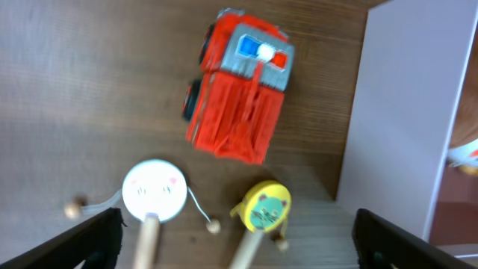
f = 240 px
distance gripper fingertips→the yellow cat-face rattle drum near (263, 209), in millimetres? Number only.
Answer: 123
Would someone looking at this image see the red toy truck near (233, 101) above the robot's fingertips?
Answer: yes
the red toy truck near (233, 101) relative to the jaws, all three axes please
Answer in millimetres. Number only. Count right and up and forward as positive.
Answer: -3, 28, 65
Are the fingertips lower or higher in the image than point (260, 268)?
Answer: higher
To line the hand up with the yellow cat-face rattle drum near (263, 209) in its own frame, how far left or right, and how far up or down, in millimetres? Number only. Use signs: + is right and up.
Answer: 21, -80
